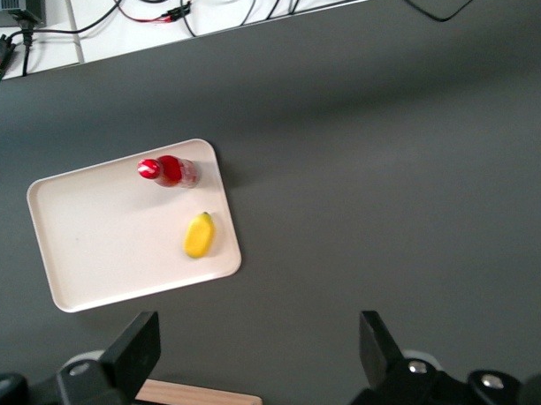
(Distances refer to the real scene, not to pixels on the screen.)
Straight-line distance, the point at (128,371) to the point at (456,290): 666 millimeters.
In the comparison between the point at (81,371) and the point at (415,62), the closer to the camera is the point at (81,371).
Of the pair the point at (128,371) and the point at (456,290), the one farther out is the point at (456,290).
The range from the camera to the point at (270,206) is 649 millimeters.
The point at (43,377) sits 682 millimeters from the camera.
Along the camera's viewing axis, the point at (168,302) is 665 millimeters out.
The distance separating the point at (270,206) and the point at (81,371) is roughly 555 millimeters.
